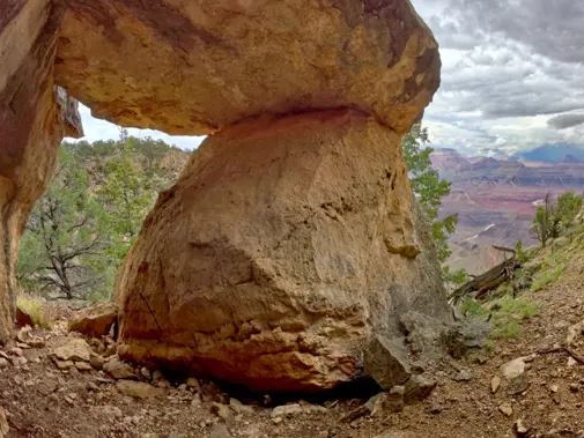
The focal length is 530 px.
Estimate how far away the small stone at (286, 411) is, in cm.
443.4
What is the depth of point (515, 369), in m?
4.285
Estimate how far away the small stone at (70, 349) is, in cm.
490.0
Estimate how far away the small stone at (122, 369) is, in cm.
500.0
